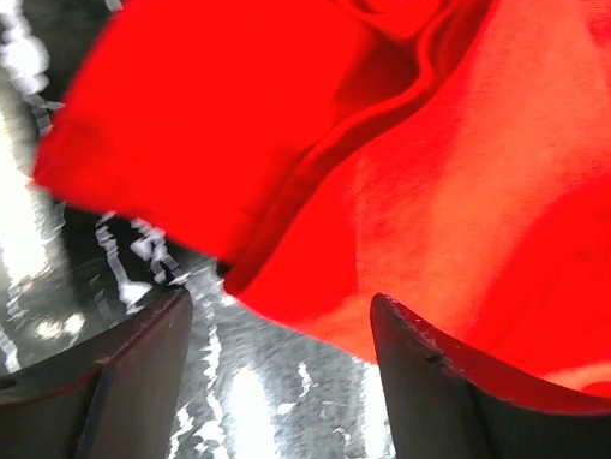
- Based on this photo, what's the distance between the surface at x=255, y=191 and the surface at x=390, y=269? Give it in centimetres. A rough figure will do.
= 5
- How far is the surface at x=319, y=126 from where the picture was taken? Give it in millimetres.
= 144
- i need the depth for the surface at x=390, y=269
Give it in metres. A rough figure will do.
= 0.16
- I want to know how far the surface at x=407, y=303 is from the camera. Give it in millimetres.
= 171
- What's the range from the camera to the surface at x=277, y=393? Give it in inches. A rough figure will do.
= 7
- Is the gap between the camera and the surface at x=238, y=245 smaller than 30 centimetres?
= yes
